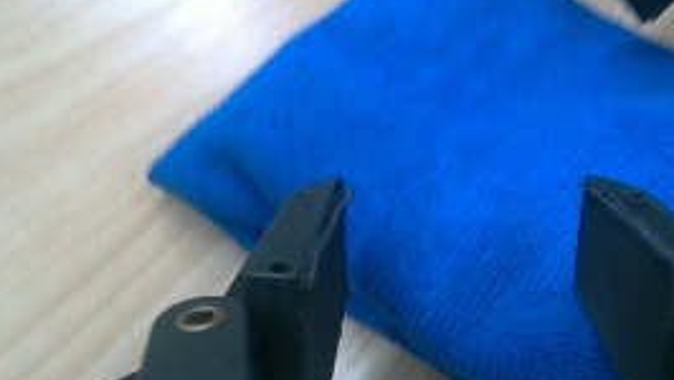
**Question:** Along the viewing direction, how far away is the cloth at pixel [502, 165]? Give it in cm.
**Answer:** Approximately 14.8 cm

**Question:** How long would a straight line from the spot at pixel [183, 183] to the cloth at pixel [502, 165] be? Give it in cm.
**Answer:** Approximately 9.1 cm

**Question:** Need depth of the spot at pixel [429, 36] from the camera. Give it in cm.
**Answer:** Approximately 18.1 cm

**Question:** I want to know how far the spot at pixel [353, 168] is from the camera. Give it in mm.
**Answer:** Approximately 151 mm

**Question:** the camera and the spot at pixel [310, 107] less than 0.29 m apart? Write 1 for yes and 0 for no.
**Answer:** 1

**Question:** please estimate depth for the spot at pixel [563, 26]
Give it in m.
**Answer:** Approximately 0.185 m

